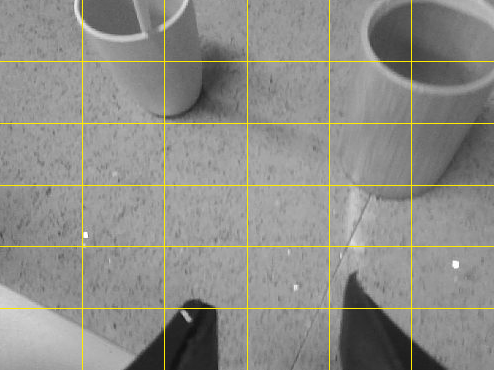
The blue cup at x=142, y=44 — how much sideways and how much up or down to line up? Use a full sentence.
Lining the jaws up with the blue cup at x=142, y=44 requires a translation of 85mm to the left and 51mm up.

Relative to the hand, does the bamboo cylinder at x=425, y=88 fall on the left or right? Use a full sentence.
In the photo, the bamboo cylinder at x=425, y=88 is found to the right of the gripper.

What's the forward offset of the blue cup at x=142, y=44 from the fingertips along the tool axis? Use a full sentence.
Measured along the approach axis, the fingertips are short of the blue cup at x=142, y=44 by 236mm.

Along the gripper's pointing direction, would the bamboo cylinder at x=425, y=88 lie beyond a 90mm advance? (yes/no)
Yes.

